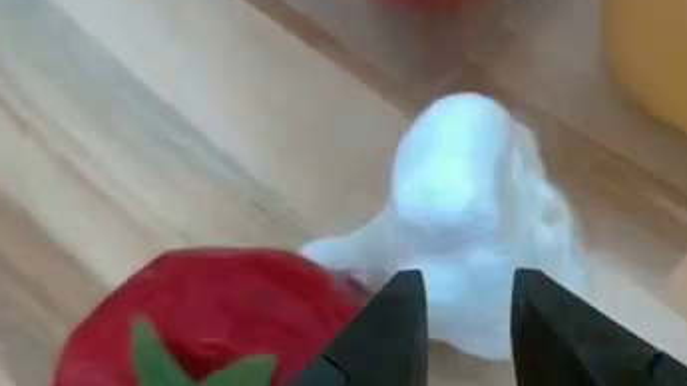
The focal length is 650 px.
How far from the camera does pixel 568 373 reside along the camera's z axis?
76 millimetres

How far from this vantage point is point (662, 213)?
163 millimetres

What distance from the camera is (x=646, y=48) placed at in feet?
0.47

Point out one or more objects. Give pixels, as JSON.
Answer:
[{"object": "white garlic", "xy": [462, 227]}]

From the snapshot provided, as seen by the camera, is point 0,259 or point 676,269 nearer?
point 676,269

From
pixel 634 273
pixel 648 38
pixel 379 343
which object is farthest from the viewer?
pixel 634 273

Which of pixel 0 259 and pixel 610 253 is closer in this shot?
pixel 610 253

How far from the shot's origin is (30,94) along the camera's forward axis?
9.05 inches

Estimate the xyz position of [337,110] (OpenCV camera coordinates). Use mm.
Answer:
(-1, -25, 198)

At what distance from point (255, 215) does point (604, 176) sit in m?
0.10

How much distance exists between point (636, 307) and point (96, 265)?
6.02 inches

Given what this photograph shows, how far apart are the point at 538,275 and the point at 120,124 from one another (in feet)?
0.52

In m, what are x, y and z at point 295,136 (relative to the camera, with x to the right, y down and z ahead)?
(-0.014, -0.017, 0.198)

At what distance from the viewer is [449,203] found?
4.69 inches

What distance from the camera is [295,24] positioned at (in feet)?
0.70

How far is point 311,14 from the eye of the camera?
0.21m

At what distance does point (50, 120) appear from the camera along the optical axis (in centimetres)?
22.3
